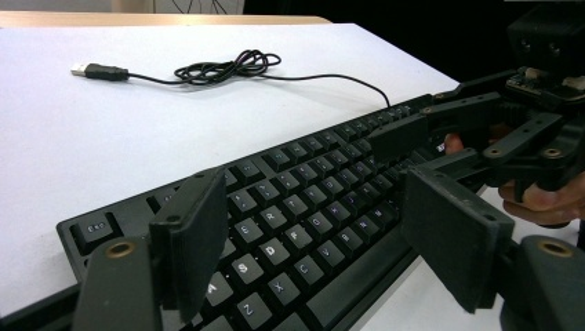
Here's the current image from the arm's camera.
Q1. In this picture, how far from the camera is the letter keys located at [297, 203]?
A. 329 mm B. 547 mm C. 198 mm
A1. C.

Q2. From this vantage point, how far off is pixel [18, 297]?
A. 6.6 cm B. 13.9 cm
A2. B.

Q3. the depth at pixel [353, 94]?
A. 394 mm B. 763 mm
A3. A.

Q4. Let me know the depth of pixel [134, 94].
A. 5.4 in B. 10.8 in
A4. B.

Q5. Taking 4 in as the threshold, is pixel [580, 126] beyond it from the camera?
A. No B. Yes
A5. B.

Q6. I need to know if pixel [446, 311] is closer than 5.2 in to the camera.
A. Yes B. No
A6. B.

